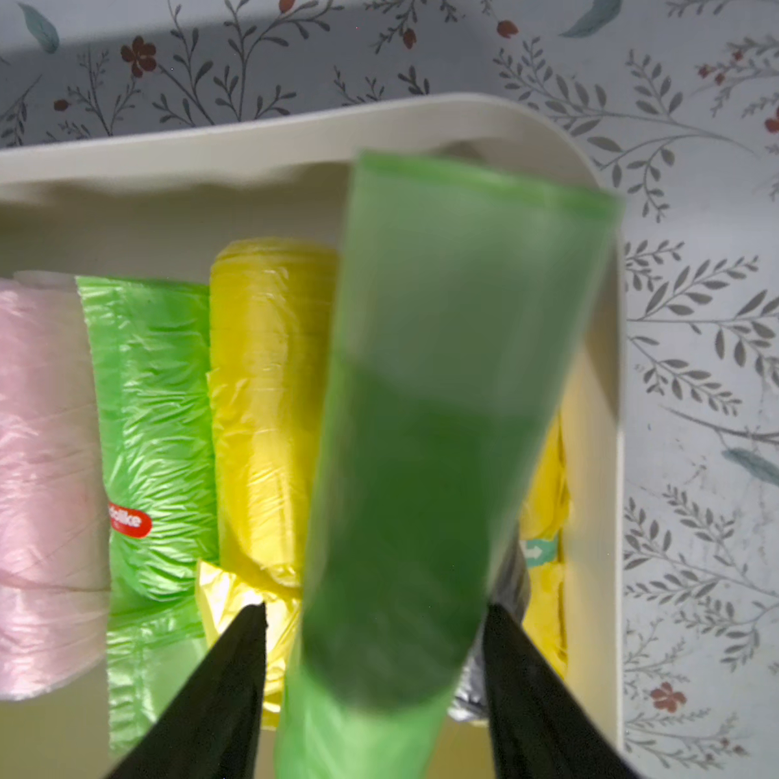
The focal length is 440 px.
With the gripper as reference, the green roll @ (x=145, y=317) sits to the left.
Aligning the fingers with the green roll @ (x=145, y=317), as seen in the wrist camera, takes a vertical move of 45 millimeters up.
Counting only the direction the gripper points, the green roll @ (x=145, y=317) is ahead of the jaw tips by 65 millimeters.
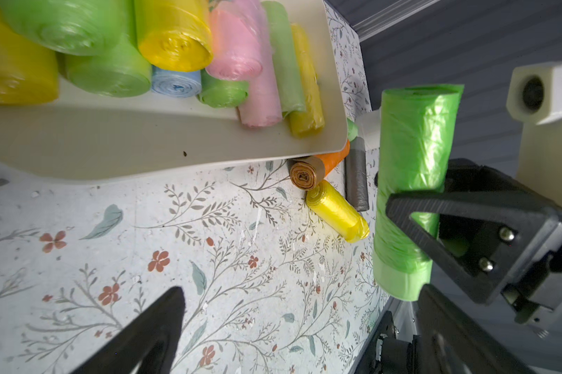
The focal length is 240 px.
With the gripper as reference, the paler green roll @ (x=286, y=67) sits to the left.
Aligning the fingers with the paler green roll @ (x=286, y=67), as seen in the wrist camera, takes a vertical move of 55 millimeters up.
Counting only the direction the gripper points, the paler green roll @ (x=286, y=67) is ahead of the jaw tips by 264 millimeters.
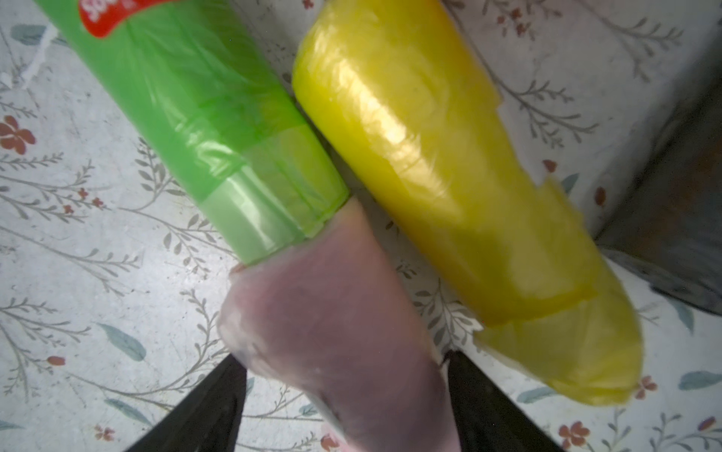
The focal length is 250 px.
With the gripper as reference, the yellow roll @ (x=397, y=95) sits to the right.
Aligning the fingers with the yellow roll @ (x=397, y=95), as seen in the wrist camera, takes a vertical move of 86 millimeters up.
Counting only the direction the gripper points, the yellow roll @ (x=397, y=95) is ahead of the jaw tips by 11 millimeters.
